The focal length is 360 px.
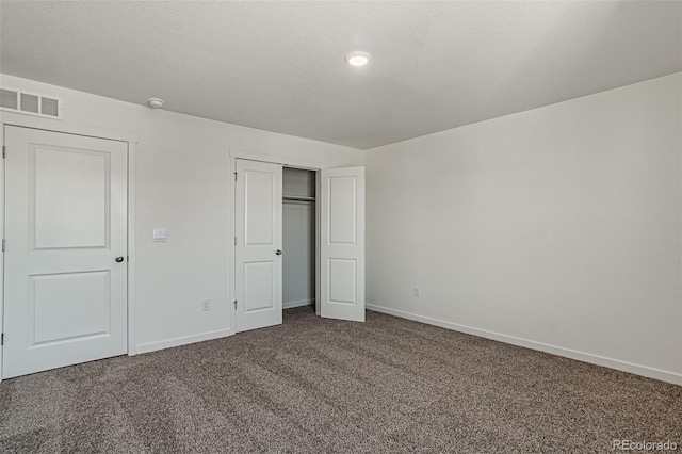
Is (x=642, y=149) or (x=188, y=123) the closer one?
(x=642, y=149)

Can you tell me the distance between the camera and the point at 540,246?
3.59m

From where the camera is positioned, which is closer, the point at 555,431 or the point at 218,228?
the point at 555,431

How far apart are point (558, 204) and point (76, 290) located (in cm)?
455

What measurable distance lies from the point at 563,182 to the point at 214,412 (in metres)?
3.55

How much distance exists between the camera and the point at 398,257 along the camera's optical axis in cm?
503

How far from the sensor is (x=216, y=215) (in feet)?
13.3

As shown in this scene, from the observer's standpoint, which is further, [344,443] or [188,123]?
[188,123]

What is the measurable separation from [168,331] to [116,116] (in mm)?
2170

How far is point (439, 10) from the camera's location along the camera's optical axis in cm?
199

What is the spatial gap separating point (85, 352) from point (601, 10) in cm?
460

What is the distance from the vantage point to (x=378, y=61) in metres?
2.60

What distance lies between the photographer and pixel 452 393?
8.68 feet

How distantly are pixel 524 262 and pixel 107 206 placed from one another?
4.15 meters

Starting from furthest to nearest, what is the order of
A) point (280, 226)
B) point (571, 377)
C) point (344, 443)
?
point (280, 226) → point (571, 377) → point (344, 443)

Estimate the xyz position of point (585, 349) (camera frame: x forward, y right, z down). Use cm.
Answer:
(328, 224, 112)

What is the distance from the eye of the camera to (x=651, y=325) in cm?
292

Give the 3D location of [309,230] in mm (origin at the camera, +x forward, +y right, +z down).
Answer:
(5855, -514, 61)

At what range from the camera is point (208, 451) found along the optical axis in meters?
1.96

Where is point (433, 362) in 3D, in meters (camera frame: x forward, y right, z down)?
(3.26, 0.84, 1.24)

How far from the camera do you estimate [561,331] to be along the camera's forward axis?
11.3ft

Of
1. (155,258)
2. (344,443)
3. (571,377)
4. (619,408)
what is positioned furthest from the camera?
(155,258)

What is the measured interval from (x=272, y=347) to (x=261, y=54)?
271 cm
